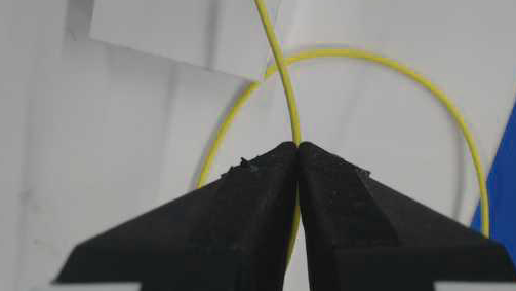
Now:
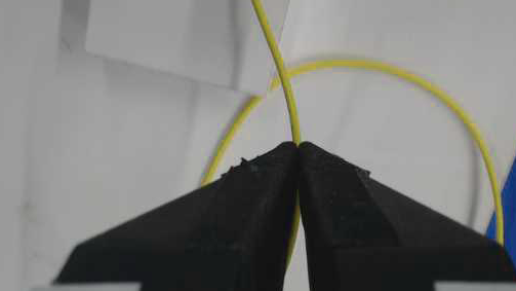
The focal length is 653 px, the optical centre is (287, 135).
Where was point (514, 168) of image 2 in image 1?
[498, 158]
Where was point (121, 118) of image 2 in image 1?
[122, 107]
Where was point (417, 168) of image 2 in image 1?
[405, 156]
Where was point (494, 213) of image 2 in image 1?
[480, 203]
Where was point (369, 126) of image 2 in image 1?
[360, 116]
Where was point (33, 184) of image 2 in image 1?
[35, 171]
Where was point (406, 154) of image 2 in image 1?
[395, 143]
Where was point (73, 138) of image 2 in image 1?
[75, 126]
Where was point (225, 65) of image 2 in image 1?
[222, 52]
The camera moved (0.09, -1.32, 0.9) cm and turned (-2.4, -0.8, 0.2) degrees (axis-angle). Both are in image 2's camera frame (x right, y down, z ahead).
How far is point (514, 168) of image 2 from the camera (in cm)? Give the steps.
Same point in image 1: (498, 158)
Lens distortion: small
Without the rotation = (498, 158) rotated by (2.4, 0.8, -0.2) degrees = (508, 130)
Disparity in y = 130 - 168 = -38 px
Pixels from centre = 130 - 135 = -5 px
Depth = (focal length × move down - pixels from centre × move ahead) / disparity = (653 × (-1.32) - (-5) × 0.9) / (-38) = (-861.96 - (-4.5)) / (-38) = -857.46 / (-38) = 22.6 cm
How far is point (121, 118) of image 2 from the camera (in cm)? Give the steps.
Same point in image 1: (122, 107)
Lens distortion: small
Without the rotation = (122, 107) rotated by (2.4, 0.8, -0.2) degrees = (131, 80)
Disparity in y = 80 - 118 = -38 px
Pixels from centre = 80 - 135 = -55 px
Depth = (focal length × move down - pixels from centre × move ahead) / disparity = (653 × (-1.32) - (-55) × 0.9) / (-38) = (-861.96 - (-49.5)) / (-38) = -812.46 / (-38) = 21.4 cm
